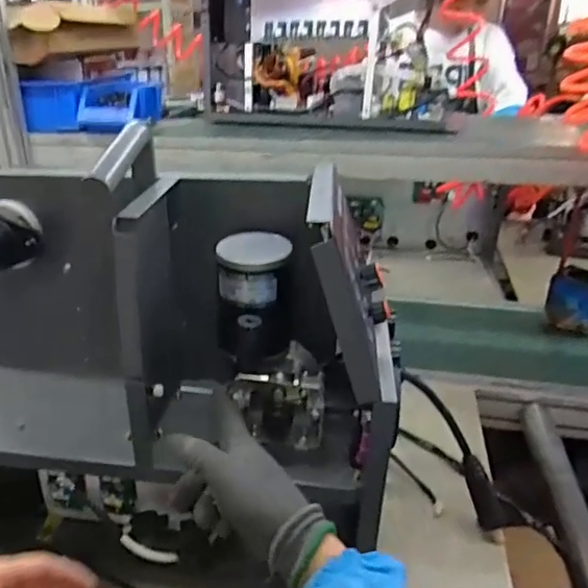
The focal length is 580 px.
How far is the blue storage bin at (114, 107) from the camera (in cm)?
103.1
